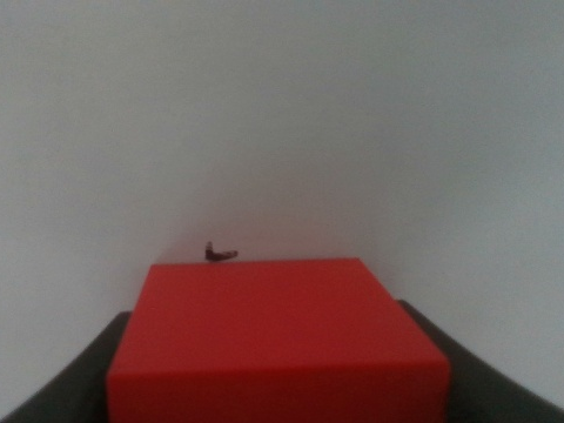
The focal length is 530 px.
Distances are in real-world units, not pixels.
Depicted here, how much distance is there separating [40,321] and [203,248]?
3.9 cm

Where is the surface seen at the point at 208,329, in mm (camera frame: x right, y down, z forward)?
(-13, 20, 91)

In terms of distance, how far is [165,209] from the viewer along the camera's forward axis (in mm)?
114

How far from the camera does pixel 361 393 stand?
0.08m

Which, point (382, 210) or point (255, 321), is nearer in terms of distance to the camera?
point (255, 321)

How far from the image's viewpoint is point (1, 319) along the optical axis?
0.11m

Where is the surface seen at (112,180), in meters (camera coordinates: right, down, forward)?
(-0.036, -0.007, 0.111)

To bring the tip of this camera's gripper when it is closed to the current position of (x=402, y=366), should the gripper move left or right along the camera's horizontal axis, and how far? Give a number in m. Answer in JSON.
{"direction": "right", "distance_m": 0.021}

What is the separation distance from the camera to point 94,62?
106mm

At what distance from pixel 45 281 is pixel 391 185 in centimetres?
7.9

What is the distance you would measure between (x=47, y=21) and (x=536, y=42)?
0.10m

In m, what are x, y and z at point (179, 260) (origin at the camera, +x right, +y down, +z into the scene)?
(-0.023, 0.011, 0.117)

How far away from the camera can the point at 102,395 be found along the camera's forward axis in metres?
0.08

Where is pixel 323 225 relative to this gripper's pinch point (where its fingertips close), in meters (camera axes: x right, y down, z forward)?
(0.011, -0.026, 0.002)

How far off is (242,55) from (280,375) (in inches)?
2.57

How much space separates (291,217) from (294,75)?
0.101ft

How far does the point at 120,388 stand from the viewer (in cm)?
7.7

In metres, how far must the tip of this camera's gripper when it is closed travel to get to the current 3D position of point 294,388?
0.04

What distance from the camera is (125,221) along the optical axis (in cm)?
11.3

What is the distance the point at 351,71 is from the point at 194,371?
7.1cm

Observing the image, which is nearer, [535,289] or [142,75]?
[142,75]

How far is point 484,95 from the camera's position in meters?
0.12

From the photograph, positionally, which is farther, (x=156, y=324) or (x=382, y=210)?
(x=382, y=210)

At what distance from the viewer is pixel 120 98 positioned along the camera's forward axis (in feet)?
0.35
